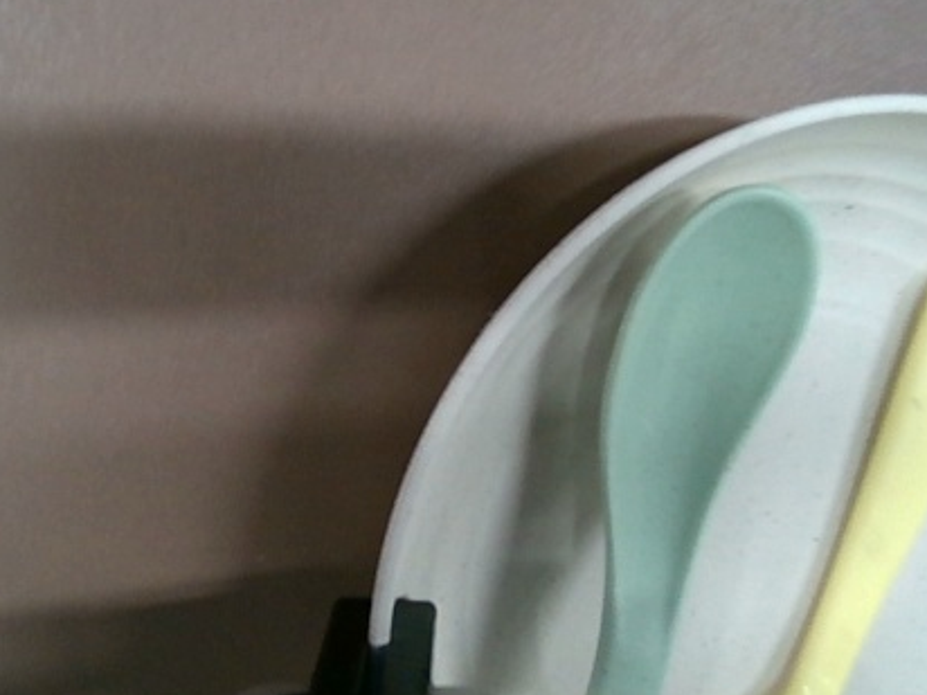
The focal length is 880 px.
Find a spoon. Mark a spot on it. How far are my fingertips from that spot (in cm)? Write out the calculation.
Where the fingertips would meet: pixel (382, 685), depth ≈ 16.4 cm
Spoon: pixel (716, 313), depth ≈ 16.0 cm
Ahead = object depth − fingertip depth = 16.0 − 16.4 = -0.4 cm
Right of the fingertips ≈ 6.2 cm
Down from the fingertips ≈ -7.0 cm
Total distance = √(ahead² + right² + down²) = √((-0.4)² + 6.2² + (-7.0)²) = 9.4 cm
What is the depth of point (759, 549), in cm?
19.3
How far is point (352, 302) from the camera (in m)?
0.155
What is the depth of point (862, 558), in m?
0.196
